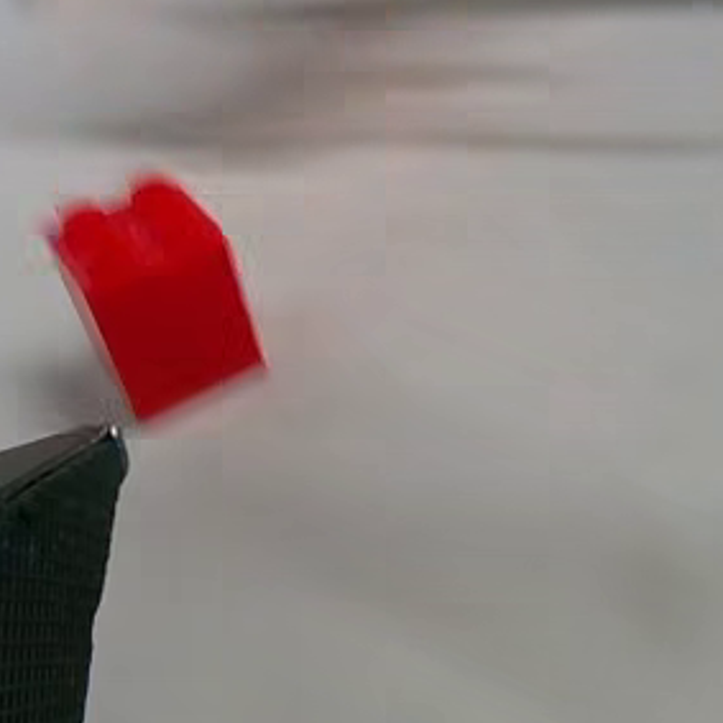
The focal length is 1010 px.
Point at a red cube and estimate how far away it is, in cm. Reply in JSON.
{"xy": [149, 272], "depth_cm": 19.9}
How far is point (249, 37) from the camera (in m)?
0.37
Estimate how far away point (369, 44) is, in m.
0.35
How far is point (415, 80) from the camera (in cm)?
32.4
